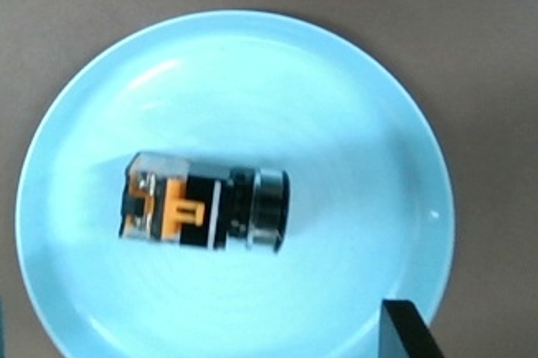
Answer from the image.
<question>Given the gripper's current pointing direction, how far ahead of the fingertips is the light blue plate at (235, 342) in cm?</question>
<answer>approximately 11.9cm</answer>
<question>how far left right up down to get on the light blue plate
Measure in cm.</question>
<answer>1.2cm right, 6.1cm down</answer>
